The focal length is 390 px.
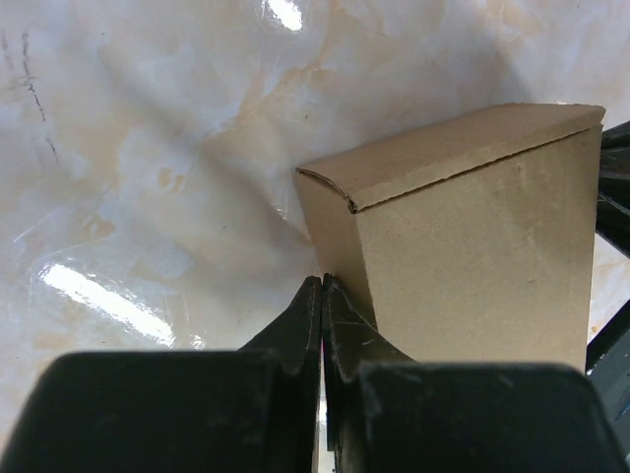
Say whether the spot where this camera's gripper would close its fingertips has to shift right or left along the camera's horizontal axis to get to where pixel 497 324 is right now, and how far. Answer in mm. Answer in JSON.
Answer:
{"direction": "right", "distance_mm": 62}

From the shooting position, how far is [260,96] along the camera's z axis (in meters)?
0.134

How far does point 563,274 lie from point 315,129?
0.106 meters

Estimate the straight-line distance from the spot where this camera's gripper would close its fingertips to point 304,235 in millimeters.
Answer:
23

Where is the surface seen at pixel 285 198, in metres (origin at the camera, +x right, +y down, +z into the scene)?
(-0.013, -0.015, 0.150)

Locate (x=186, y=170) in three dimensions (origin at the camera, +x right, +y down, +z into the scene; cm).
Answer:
(-4.7, -2.3, 13.4)

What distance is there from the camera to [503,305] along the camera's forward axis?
0.134 metres

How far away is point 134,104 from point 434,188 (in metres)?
0.097

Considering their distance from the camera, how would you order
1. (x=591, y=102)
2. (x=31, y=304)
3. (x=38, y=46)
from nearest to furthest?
(x=38, y=46) < (x=31, y=304) < (x=591, y=102)

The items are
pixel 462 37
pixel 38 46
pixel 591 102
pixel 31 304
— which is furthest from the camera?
pixel 591 102

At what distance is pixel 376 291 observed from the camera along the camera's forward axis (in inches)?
4.48

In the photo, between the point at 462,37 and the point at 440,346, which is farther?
the point at 462,37

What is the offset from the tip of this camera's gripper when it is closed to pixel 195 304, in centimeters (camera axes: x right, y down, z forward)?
(-5.0, 0.8, 0.2)

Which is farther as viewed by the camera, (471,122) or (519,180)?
(471,122)

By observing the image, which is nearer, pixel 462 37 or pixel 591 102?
pixel 462 37

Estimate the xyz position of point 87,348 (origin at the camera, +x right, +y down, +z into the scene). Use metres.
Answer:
(-0.088, 0.042, 0.143)

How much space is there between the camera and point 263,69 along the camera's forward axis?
0.431ft

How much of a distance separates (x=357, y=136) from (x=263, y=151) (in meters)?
0.038

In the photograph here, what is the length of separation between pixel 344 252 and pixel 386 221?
22 mm

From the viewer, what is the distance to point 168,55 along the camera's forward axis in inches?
4.75

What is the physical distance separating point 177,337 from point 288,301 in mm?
47

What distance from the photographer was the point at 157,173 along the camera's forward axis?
0.131 metres

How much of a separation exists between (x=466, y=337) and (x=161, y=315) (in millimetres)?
113

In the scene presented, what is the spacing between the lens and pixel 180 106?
12.7 centimetres

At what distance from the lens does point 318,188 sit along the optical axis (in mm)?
122

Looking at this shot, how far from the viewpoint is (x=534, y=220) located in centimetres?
12.7

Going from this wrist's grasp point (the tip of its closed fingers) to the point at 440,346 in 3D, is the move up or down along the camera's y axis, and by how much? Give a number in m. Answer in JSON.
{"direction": "down", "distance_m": 0.018}
